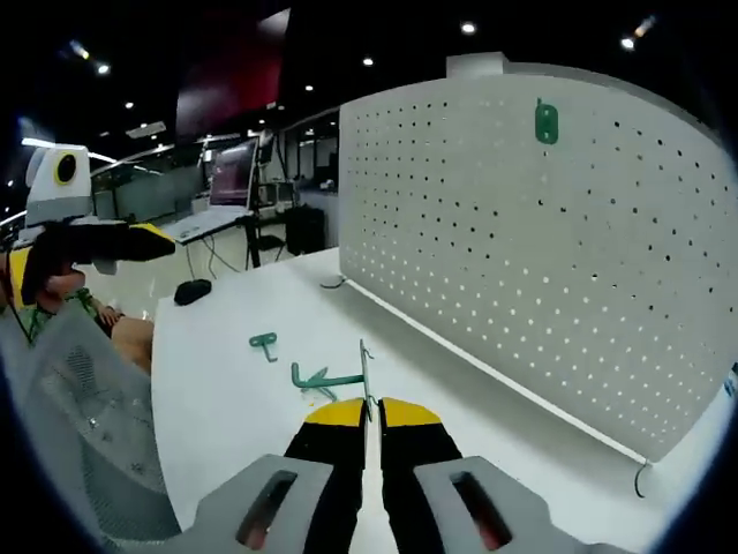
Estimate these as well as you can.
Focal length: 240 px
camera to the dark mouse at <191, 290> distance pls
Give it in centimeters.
42.4 centimetres
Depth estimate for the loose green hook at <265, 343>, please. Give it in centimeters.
33.1 centimetres
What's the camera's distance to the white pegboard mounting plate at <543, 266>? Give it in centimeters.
20.9 centimetres
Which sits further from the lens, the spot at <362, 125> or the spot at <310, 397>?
the spot at <362, 125>
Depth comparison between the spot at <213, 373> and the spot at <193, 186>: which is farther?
the spot at <193, 186>
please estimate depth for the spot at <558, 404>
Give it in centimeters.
21.4 centimetres
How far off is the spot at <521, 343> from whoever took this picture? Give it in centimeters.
25.0 centimetres
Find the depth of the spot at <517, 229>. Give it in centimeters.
22.3 centimetres
